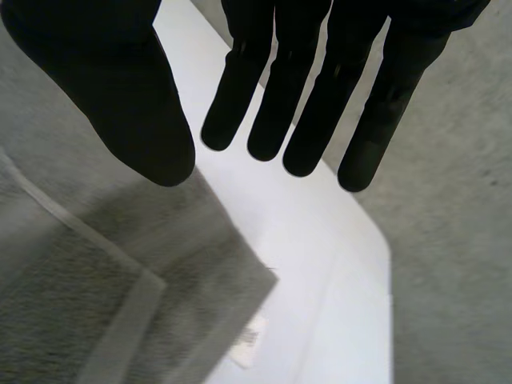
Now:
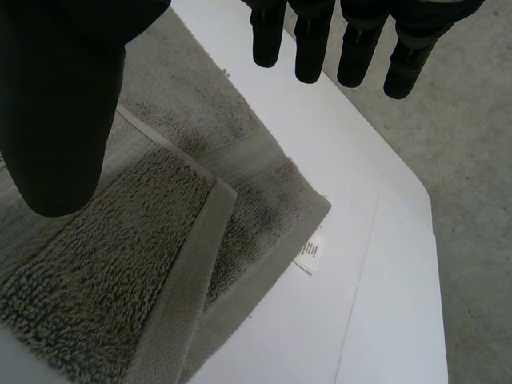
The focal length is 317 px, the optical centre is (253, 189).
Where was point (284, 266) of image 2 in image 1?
[214, 366]
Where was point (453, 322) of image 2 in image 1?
[410, 372]
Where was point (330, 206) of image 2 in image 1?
[277, 279]
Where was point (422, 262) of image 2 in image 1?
[373, 331]
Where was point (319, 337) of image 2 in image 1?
out of view
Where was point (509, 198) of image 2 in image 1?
[462, 254]
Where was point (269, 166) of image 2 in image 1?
[211, 240]
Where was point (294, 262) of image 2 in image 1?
[227, 358]
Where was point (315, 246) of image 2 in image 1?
[255, 332]
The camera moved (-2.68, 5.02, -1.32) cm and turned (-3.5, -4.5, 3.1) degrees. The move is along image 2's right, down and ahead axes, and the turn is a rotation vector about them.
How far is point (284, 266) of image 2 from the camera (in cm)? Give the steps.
In image 1: (214, 366)
Lens distortion: small
With the camera's turn undone = (214, 366) rotated by (3.5, 4.5, -3.1) degrees = (249, 342)
Parallax in y = 342 - 266 = 76 px
Pixels from centre = 342 - 189 = 153 px
Depth = (focal length × move down - pixels from centre × move ahead) / parallax = (317 × 5.02 - 153 × (-1.32)) / 76 = (1591.34 - (-201.96)) / 76 = 1793.3 / 76 = 23.6 cm
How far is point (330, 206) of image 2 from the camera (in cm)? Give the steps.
In image 1: (277, 279)
Lens distortion: small
With the camera's turn undone = (277, 279) rotated by (3.5, 4.5, -3.1) degrees = (306, 257)
Parallax in y = 257 - 206 = 51 px
Pixels from centre = 257 - 189 = 68 px
Depth = (focal length × move down - pixels from centre × move ahead) / parallax = (317 × 5.02 - 68 × (-1.32)) / 51 = (1591.34 - (-89.76)) / 51 = 1681.1 / 51 = 33.0 cm
